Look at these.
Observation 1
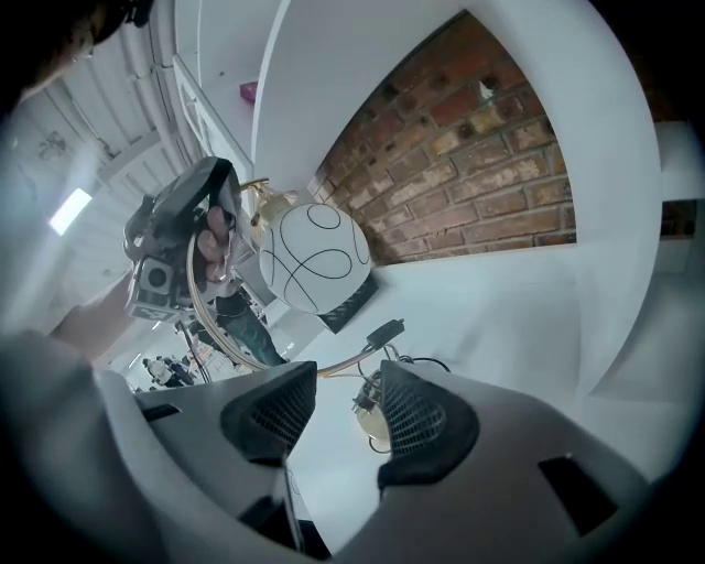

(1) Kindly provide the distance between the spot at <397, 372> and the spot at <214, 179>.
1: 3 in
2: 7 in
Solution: 2
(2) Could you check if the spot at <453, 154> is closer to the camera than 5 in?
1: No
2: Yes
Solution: 1
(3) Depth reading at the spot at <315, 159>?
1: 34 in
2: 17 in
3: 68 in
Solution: 2
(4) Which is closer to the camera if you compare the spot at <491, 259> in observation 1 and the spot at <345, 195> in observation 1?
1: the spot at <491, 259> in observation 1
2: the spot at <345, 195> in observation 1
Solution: 1
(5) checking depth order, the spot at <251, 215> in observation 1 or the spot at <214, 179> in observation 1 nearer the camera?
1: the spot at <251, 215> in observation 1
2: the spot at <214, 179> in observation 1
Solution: 2
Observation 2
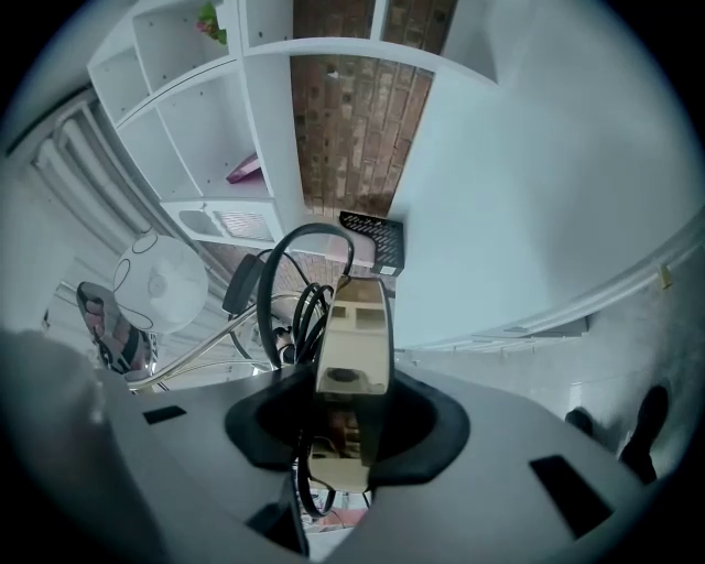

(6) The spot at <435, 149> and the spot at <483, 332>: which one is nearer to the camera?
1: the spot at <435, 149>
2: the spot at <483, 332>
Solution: 2
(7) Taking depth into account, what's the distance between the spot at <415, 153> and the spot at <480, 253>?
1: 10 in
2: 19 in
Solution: 2
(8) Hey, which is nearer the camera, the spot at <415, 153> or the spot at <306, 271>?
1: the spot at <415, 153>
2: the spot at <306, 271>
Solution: 1
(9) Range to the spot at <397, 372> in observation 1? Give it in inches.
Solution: 4 in.
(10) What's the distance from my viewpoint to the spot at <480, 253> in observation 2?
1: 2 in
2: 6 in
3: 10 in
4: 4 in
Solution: 3
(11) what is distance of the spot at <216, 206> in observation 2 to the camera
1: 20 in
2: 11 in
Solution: 1
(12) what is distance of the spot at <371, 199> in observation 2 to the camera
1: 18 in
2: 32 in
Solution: 2
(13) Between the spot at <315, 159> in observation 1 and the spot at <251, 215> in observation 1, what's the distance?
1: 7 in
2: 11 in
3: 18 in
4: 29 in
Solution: 2
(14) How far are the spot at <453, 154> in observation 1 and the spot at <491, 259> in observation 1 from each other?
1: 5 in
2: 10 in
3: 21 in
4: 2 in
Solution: 2
